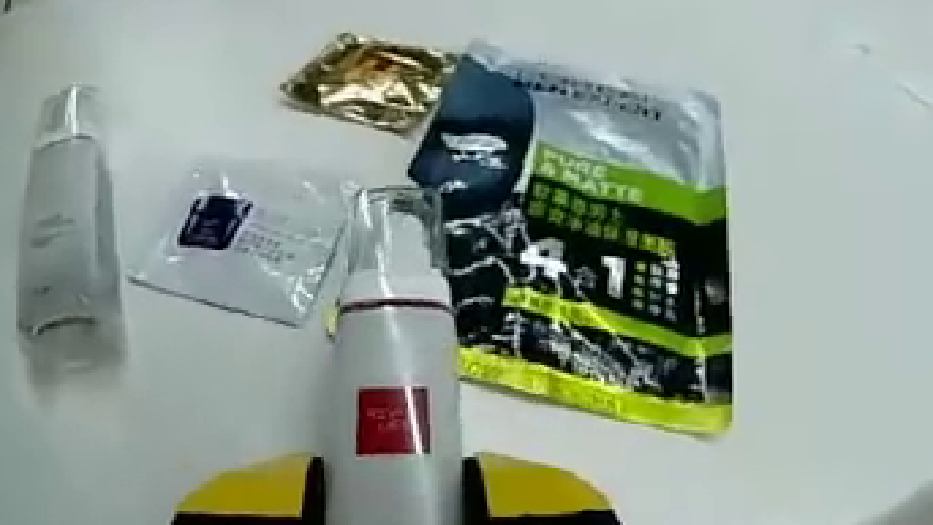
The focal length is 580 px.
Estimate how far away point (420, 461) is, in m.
0.10
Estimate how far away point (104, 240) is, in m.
0.17
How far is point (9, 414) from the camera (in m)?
0.14
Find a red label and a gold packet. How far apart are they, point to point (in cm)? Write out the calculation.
Red label: pixel (393, 425), depth ≈ 11.0 cm
Gold packet: pixel (374, 82), depth ≈ 24.9 cm
Gap across the image ≈ 9.9 cm
Depth gap = 24.9 − 11.0 = 13.9 cm
Straight-line distance = √(gap across the image² + depth gap²) = √(9.9² + 13.9²) = 17.1 cm
